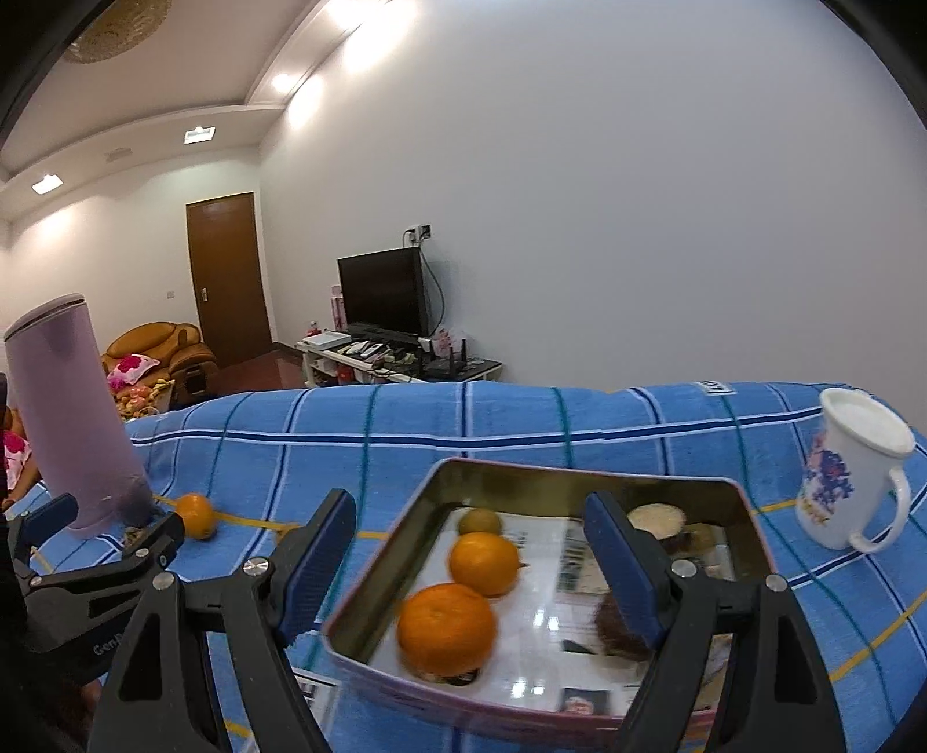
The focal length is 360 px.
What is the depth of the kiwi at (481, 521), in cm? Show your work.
Physical size ~ 2.6 cm
Edges: (458, 521), (501, 521)
Apparent size = 501 - 458 = 43 px
Distance = focal length * physical size / apparent size = 360 * 2.6 / 43 = 21.8 cm
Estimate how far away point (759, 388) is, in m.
0.259
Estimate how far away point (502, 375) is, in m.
1.633
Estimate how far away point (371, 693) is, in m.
0.113
